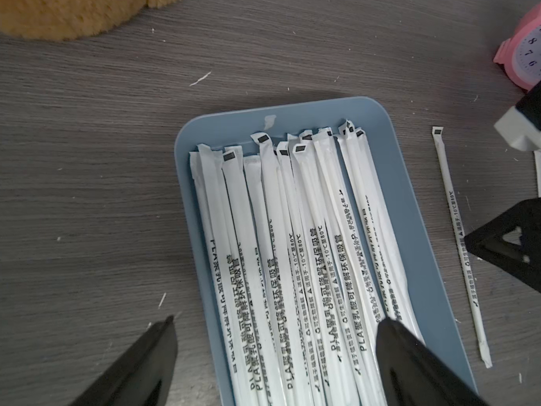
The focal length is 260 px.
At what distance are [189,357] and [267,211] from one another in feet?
0.38

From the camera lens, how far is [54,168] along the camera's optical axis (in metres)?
0.19

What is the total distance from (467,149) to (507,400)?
0.25m

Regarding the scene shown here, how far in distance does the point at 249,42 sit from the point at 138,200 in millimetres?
177

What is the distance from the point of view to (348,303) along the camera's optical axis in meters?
0.23

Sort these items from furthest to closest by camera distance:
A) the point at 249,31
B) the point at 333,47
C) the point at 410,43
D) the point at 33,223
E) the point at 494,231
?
the point at 410,43 > the point at 333,47 > the point at 249,31 > the point at 494,231 > the point at 33,223

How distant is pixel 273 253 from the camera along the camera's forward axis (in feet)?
0.71

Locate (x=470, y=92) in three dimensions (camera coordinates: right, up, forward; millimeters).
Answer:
(263, 136, 341)

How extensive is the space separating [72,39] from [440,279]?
0.35m

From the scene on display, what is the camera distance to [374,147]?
0.26 meters

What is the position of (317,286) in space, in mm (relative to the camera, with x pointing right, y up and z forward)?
(39, -64, 221)

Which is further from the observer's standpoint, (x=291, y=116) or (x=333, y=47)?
(x=333, y=47)

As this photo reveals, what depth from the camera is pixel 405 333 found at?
8.0 centimetres

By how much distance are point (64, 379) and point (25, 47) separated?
8.90 inches

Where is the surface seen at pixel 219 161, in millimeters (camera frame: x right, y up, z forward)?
(-43, 33, 219)

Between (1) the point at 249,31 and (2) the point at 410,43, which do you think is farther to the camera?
(2) the point at 410,43

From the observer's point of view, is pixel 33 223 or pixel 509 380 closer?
pixel 33 223

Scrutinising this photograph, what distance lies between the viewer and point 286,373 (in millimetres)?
203

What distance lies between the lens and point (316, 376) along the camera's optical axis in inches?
8.04

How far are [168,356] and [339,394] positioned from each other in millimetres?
168

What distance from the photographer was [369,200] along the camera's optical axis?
25.1 cm

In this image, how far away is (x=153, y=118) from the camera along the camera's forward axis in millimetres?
215

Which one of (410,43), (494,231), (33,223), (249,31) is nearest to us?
(33,223)
